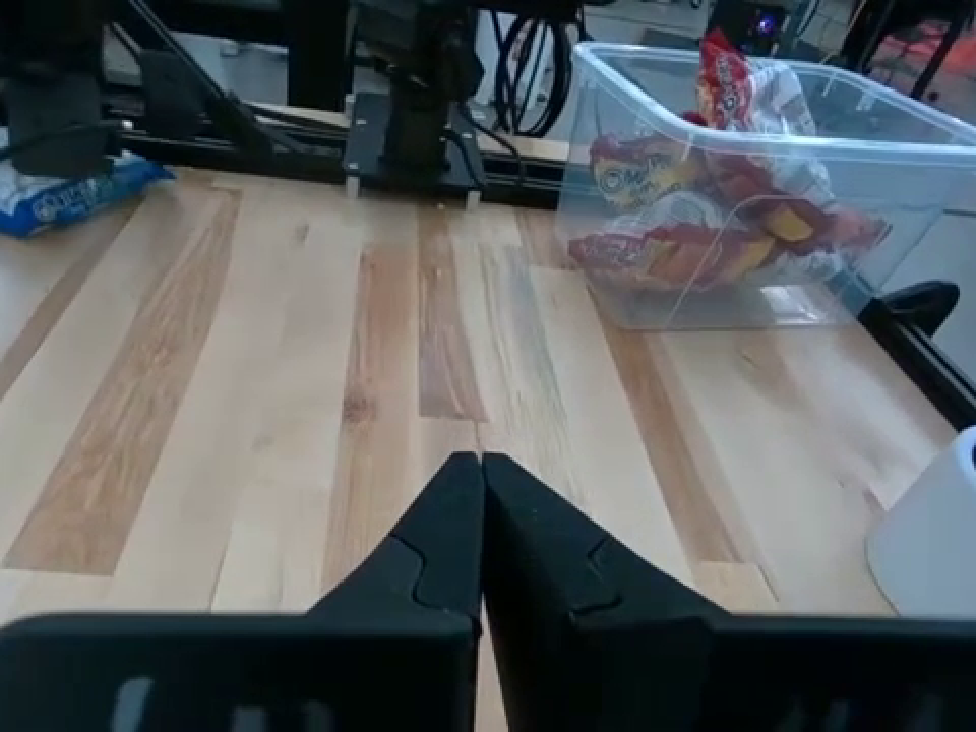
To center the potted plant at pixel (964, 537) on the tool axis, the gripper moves 233mm right and 116mm down.
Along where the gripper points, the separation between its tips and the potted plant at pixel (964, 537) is 151mm.
